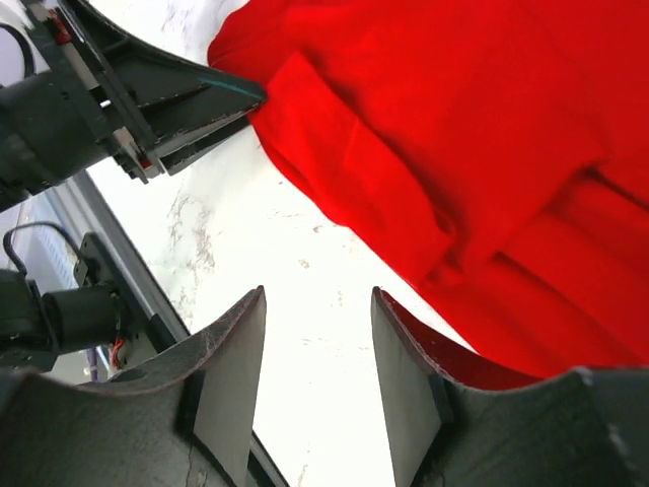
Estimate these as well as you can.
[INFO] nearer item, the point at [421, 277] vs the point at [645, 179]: The point at [645, 179]
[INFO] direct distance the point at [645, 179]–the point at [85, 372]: 55.4 centimetres
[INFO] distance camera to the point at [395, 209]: 21.1 centimetres
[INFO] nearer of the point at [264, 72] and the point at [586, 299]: The point at [586, 299]
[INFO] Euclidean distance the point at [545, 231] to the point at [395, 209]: 7.1 centimetres
